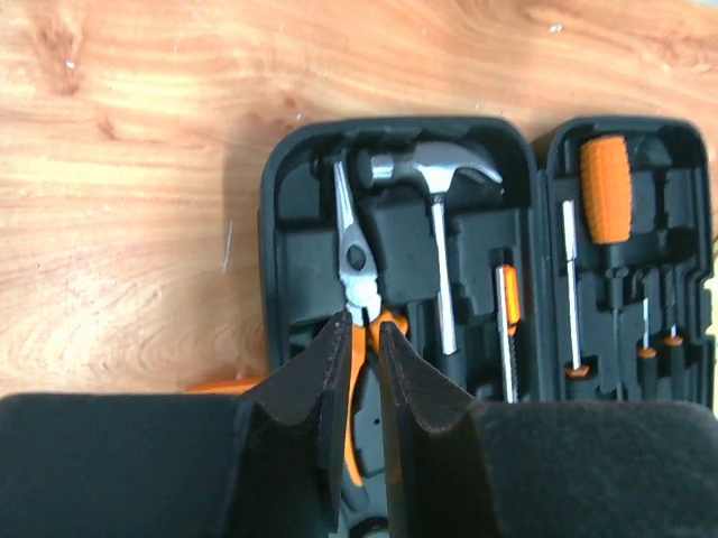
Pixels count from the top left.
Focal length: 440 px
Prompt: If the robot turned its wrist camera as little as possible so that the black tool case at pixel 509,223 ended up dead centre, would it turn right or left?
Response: right

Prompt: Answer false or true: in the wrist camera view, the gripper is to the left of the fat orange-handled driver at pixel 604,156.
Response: true

